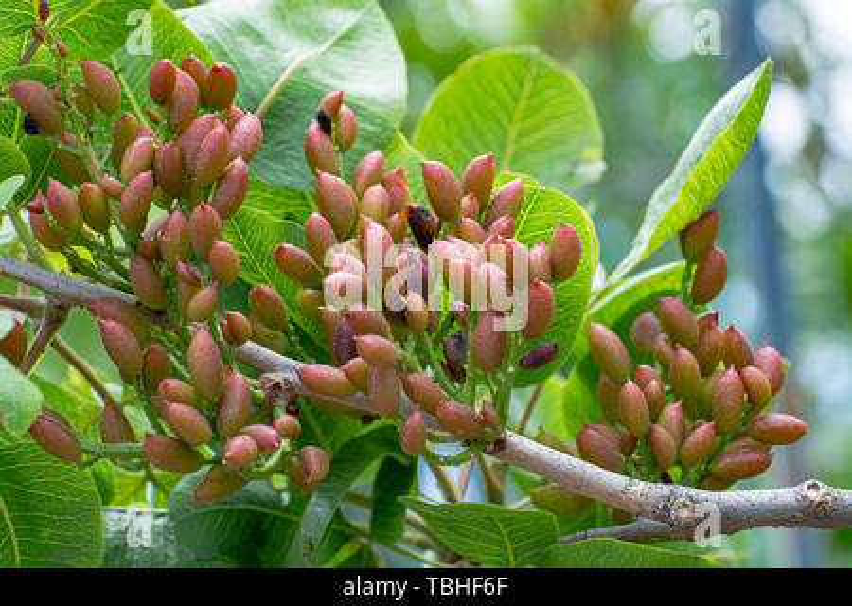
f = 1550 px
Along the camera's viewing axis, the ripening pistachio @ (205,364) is 42.2 cm out.
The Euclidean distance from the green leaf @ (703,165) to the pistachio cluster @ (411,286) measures 11.0 cm.
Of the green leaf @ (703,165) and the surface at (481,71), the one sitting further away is the surface at (481,71).
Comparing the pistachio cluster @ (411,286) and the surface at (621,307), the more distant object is the surface at (621,307).
